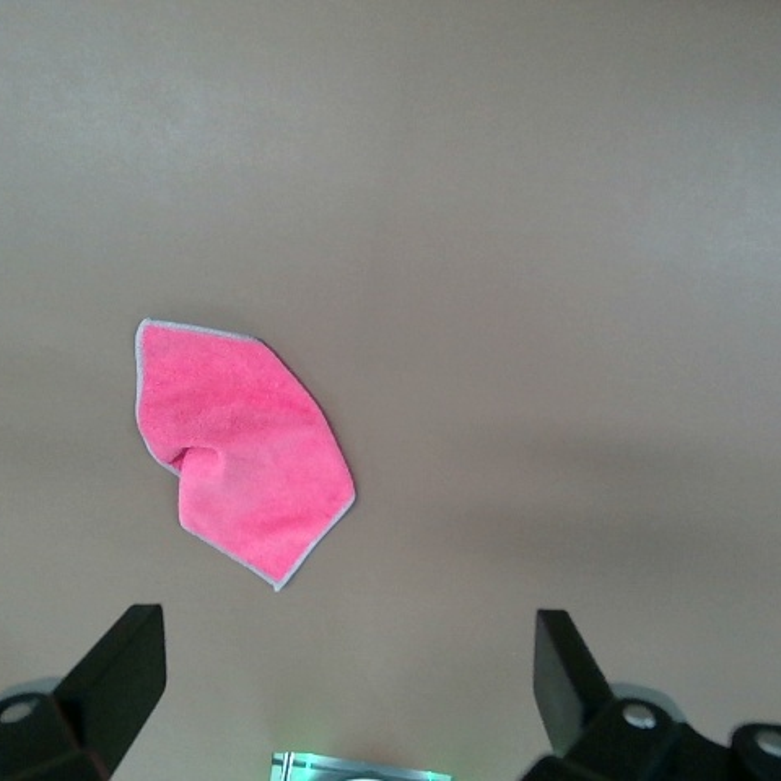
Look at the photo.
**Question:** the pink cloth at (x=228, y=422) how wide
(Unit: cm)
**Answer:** roughly 15.0 centimeters

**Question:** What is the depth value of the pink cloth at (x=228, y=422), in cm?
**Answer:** I'd estimate 57.3 centimeters.

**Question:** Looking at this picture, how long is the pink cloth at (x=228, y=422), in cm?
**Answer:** 25.1 centimeters end to end.

